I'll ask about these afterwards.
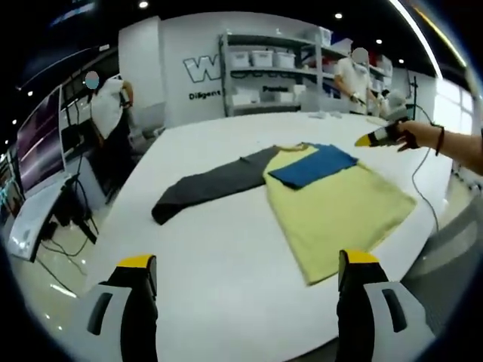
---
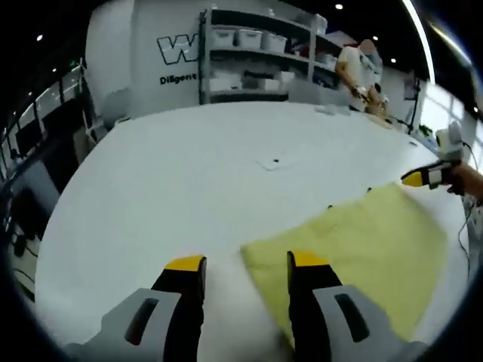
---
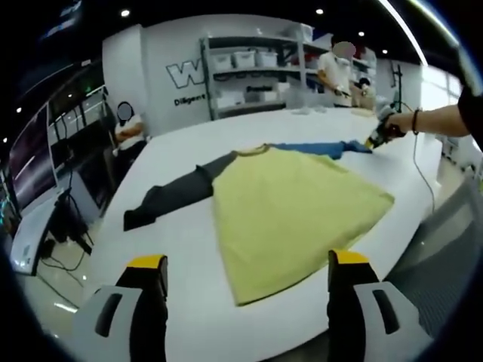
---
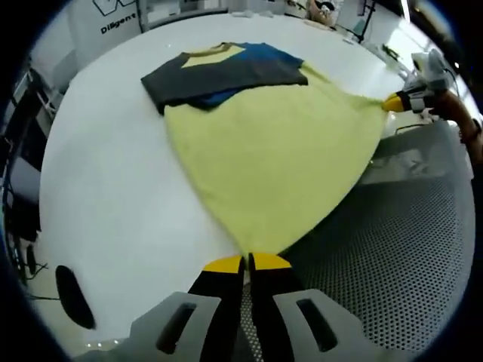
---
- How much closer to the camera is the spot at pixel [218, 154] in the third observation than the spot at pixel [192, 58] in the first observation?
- 140.6 cm
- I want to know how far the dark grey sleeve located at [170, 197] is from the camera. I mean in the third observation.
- 34.6 cm
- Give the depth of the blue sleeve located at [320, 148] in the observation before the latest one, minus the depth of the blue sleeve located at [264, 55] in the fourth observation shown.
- 19.2 cm
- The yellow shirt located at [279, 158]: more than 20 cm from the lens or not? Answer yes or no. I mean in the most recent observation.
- no
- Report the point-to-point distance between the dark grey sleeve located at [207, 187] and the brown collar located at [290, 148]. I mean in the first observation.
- 30.6 cm
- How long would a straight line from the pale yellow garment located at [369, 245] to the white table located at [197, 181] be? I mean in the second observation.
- 25.8 cm
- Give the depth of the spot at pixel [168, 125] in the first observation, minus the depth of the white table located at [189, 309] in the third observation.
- 220.4 cm
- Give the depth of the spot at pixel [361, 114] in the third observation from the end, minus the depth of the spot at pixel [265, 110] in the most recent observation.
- 85.7 cm
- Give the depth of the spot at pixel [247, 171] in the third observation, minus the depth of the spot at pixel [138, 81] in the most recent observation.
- 17.0 cm
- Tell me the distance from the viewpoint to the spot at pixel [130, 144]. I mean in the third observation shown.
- 157.2 cm
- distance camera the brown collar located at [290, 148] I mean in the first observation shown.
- 51.1 cm
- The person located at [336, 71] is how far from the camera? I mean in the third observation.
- 122.5 cm
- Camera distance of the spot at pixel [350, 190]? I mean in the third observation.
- 29.8 cm
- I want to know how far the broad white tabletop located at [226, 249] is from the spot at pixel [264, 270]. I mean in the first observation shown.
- 6.6 cm
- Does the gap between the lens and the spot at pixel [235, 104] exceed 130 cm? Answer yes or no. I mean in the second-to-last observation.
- yes
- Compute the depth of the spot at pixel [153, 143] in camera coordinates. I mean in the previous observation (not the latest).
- 83.7 cm
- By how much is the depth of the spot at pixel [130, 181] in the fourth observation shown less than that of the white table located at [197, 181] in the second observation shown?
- 7.9 cm
